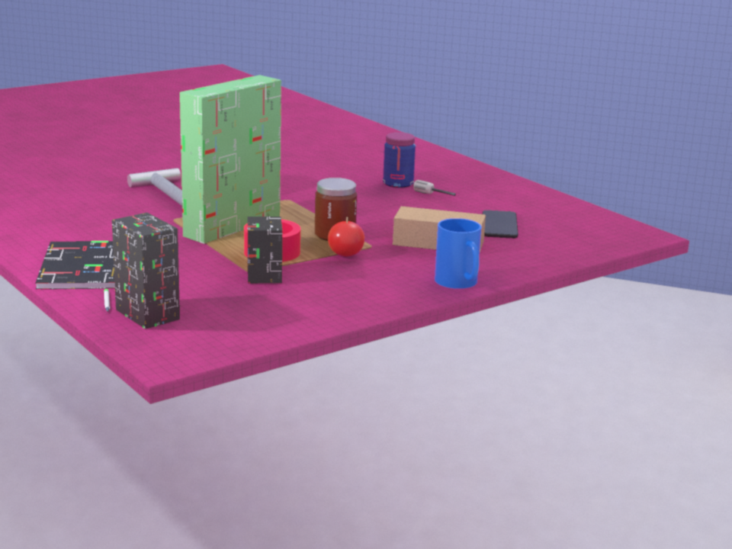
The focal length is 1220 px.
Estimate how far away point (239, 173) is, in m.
2.29
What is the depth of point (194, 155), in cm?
222.2
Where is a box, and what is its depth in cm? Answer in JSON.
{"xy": [264, 249], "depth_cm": 207.8}
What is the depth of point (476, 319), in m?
4.17
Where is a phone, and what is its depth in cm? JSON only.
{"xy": [500, 224], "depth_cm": 241.3}
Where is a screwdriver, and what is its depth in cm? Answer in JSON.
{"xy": [428, 187], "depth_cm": 258.8}
